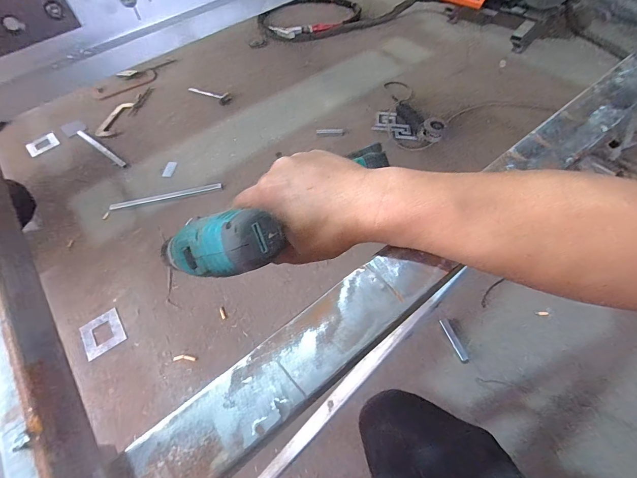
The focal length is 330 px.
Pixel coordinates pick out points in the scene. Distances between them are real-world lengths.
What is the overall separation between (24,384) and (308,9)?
2.251 metres

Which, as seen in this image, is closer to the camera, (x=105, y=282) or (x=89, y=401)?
(x=89, y=401)

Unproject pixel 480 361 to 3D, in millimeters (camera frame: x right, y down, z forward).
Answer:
(448, 340, 922)

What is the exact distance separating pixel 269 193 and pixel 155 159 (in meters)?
1.378

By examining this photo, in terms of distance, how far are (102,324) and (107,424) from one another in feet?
0.984

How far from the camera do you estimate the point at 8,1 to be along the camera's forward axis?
0.243 meters

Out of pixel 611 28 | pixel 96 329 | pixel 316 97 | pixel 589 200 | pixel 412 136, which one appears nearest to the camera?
pixel 589 200

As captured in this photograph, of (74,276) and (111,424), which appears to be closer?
(111,424)

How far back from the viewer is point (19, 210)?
1027 millimetres

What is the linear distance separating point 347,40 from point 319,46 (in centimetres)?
17.4

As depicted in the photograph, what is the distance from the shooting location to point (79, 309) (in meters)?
1.058

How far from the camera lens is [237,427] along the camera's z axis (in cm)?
19.8

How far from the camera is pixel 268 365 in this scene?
0.712ft

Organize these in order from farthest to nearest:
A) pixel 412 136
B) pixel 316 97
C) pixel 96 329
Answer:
pixel 316 97
pixel 412 136
pixel 96 329

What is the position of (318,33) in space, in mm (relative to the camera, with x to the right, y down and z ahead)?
(2, -1221, 1983)

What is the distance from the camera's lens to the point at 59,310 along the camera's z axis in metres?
1.061

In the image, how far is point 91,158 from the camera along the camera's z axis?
1.459 m

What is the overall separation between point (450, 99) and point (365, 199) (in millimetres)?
1864

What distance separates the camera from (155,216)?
1210 millimetres

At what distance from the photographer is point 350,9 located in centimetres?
198.1

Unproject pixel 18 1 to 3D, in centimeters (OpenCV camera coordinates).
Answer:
(-22.1, -17.5, 24.5)

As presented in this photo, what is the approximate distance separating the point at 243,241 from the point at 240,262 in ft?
0.044

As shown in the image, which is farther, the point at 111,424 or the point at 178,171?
the point at 178,171
